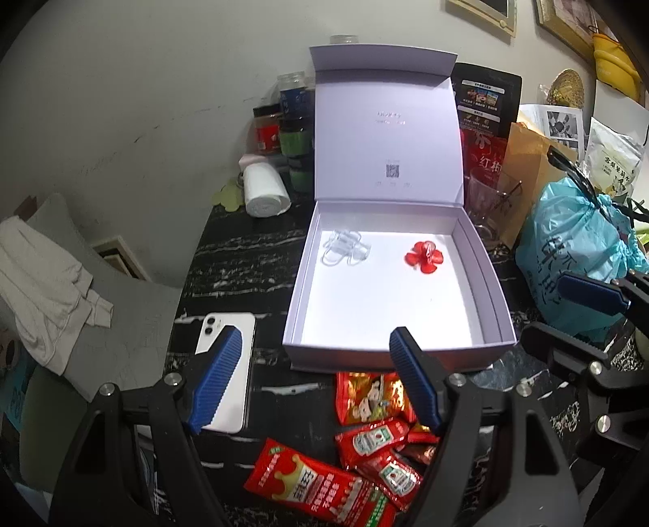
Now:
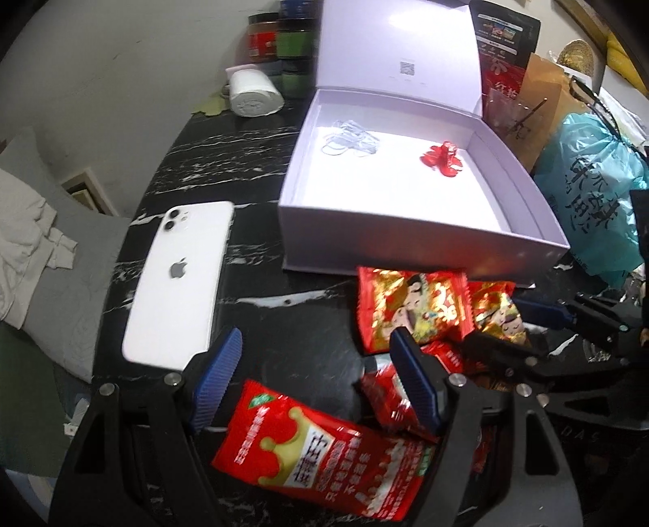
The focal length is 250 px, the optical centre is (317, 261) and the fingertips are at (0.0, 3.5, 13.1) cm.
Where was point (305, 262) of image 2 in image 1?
[305, 365]
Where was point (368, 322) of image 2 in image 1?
[343, 406]
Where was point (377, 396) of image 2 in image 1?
[344, 451]
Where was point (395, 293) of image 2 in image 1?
[362, 388]
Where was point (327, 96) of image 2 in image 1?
[324, 207]
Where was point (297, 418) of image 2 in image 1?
[296, 461]
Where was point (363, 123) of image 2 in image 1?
[357, 227]
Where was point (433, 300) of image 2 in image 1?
[386, 394]
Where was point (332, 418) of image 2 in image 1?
[318, 462]
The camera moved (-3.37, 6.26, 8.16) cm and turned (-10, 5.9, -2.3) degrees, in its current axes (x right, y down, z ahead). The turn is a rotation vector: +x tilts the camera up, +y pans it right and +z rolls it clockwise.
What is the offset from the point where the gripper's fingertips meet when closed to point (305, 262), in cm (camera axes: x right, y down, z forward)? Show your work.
Same point in image 1: (305, 365)
Lens distortion: too large to triangulate
Depth by eye ≈ 16.9 cm
Right of the camera = (x - centre x) × depth / focal length = (305 - 317) × 16.9 / 250 = -0.8 cm
Down from the camera = (y - centre y) × depth / focal length = (262 - 261) × 16.9 / 250 = 0.1 cm
From the fingertips = (right, down, depth) - fingertips = (-0.8, 0.1, 16.9) - (0.0, 3.5, 13.1) = (-0.8, -3.4, 3.8) cm
Between the fingers? no
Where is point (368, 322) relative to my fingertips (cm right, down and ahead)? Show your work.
Same point in image 1: (343, 406)
Lens distortion: significant, but it mostly cancels in the depth
Without the rotation = (343, 406) rotated by (10, -5.9, 2.3) degrees = (312, 352)
Disparity in x = 312 - 368 = -56 px
Pixels from centre = 312 - 317 = -5 px
Depth = (focal length × move right - pixels from centre × move ahead) / disparity = (250 × (-3.37) - (-5) × 8.16) / (-56) = (-842.5 - (-40.8)) / (-56) = -801.7 / (-56) = 14.3 cm
Right of the camera = (x - centre x) × depth / focal length = (368 - 317) × 14.3 / 250 = 2.9 cm
Down from the camera = (y - centre y) × depth / focal length = (322 - 261) × 14.3 / 250 = 3.5 cm
From the fingertips = (right, down, depth) - fingertips = (2.9, 3.5, 14.3) - (0.0, 3.5, 13.1) = (2.9, 0.0, 1.2) cm
Between the fingers? maybe
